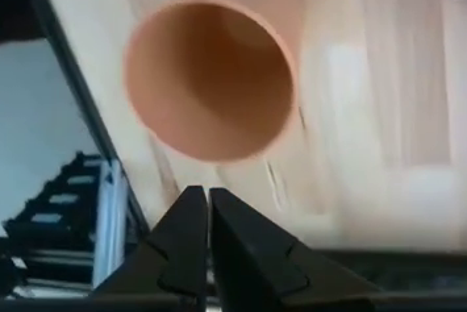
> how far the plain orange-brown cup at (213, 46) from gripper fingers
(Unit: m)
approximately 0.192 meters
